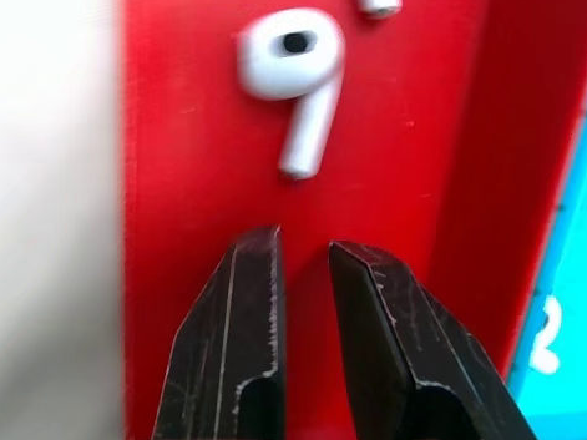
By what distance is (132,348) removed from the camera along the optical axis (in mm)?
105

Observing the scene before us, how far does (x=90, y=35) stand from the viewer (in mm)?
88

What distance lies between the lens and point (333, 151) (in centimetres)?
10.3

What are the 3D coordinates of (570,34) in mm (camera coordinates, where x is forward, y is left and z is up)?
(83, -46, 31)

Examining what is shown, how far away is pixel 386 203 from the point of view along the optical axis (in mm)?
110

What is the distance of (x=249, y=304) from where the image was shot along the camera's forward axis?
0.068 meters

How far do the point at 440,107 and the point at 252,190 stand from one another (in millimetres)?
43

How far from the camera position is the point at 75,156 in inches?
3.67

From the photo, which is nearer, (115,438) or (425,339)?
(425,339)

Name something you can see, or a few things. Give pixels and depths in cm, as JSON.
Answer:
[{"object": "earbuds", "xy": [297, 67], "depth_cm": 9.0}, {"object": "red tray", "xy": [190, 175], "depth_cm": 9.7}]

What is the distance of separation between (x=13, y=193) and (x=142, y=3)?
0.144ft

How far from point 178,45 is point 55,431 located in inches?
3.56

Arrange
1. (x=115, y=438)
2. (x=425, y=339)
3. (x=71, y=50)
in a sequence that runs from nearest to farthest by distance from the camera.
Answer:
(x=425, y=339) → (x=71, y=50) → (x=115, y=438)

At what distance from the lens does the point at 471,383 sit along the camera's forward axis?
0.205 ft

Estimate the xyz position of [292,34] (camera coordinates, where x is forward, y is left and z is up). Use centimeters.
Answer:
(8.9, 0.0, 3.3)

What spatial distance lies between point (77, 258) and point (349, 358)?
0.058 metres

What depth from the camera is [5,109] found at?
88mm

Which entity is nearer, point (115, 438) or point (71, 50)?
point (71, 50)
